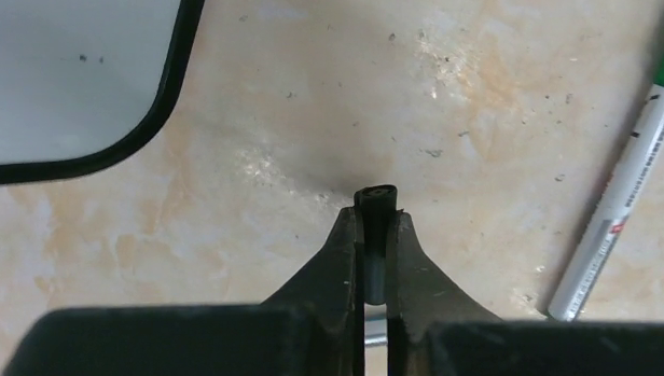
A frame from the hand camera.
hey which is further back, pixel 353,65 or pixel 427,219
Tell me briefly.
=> That would be pixel 427,219.
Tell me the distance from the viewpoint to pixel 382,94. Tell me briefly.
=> Somewhere near 14.4 centimeters.
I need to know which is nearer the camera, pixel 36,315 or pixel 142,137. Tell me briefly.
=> Pixel 142,137, by the look of it.
